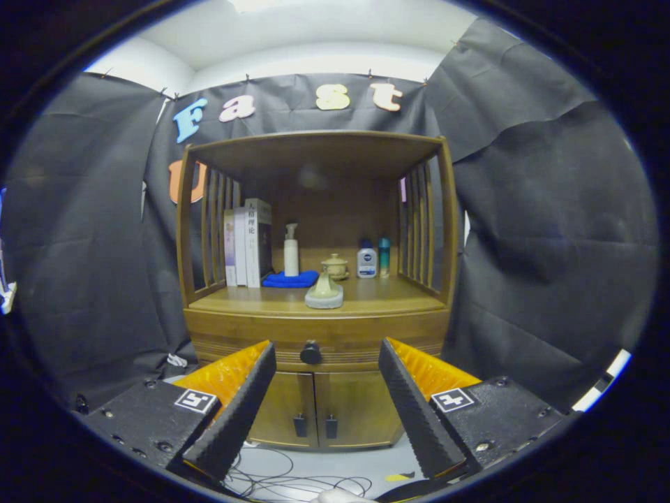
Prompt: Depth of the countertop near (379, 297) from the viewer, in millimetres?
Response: 485 mm

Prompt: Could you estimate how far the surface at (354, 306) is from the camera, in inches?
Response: 16.9 in

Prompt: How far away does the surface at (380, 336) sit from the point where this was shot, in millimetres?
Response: 385 mm

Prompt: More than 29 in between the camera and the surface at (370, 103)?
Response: Yes

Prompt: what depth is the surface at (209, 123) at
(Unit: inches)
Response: 37.0 in

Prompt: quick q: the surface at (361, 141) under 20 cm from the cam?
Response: No

